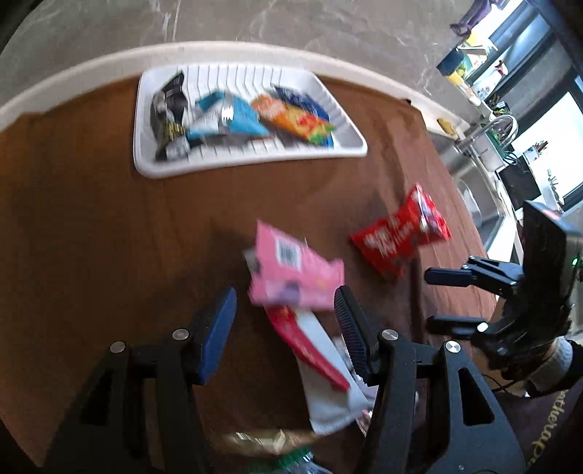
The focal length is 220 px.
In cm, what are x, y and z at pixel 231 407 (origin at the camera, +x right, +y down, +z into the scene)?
(-4.8, 14.6, 14.6)

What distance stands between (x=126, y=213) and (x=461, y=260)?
1.694ft

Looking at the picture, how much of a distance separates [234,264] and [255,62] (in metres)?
0.315

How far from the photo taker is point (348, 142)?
31.1cm

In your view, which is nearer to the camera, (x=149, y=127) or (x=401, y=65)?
(x=149, y=127)

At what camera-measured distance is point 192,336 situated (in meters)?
0.072

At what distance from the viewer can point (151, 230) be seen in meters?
0.175

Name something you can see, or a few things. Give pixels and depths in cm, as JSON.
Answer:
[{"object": "orange packet", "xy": [295, 120], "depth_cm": 26.2}, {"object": "red-and-white packet", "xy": [313, 360], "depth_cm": 15.8}, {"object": "red bag", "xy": [400, 237], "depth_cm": 23.1}, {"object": "light blue packet", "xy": [233, 116], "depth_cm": 19.6}, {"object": "white ribbed tray", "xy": [247, 159], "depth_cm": 21.5}, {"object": "pink packet", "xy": [291, 269], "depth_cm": 16.5}]

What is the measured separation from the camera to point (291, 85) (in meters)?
0.327

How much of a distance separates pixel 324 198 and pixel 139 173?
0.674 ft

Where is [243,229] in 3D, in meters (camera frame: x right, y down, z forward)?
(-0.041, -0.006, 0.209)

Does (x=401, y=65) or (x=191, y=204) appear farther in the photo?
(x=401, y=65)

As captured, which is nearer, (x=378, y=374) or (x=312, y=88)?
(x=378, y=374)

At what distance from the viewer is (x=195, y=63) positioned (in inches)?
9.27

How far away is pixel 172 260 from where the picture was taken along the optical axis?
0.175 m

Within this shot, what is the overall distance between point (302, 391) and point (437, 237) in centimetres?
21.6

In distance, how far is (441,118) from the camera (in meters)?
0.694

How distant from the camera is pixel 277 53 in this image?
278mm
